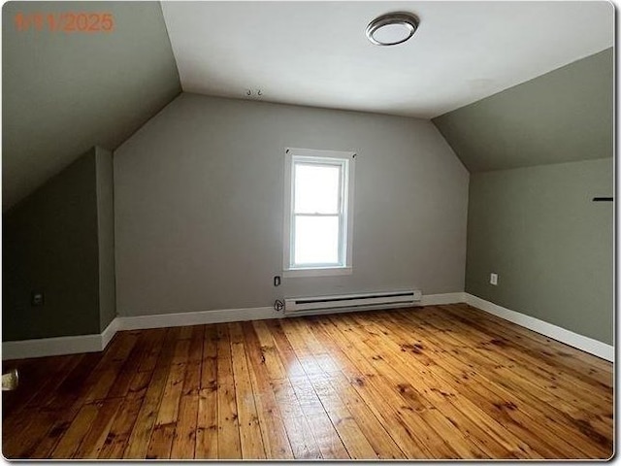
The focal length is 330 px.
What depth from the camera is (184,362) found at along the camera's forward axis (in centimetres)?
253

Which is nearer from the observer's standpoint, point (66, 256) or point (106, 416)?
point (106, 416)

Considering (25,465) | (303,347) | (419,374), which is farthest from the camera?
(303,347)

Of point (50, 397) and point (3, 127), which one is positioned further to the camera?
point (50, 397)

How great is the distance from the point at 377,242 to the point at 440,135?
1506mm

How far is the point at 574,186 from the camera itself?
2.98 metres

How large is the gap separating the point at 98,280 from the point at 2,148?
1.35 meters

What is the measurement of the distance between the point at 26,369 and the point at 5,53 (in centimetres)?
219

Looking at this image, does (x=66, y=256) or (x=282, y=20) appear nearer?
(x=282, y=20)

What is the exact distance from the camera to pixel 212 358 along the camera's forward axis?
2600 millimetres

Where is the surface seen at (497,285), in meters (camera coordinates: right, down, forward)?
(2.13, 0.60, 3.76)

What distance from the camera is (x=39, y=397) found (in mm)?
2047

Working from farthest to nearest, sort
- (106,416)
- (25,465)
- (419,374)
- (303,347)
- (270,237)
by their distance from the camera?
(270,237) > (303,347) > (419,374) > (106,416) > (25,465)

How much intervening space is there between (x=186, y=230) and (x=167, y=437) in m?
1.91

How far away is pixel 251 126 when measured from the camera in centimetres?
334

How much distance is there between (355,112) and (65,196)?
2.84 m

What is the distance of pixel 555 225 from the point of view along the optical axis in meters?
3.16

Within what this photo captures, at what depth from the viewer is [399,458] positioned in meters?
1.61

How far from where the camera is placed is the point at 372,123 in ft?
12.3

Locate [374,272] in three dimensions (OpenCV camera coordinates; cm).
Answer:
(74, 46, 386)

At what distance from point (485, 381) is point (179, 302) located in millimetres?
2706

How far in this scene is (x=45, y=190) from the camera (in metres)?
2.52

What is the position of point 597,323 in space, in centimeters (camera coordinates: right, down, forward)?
(241, 76, 278)
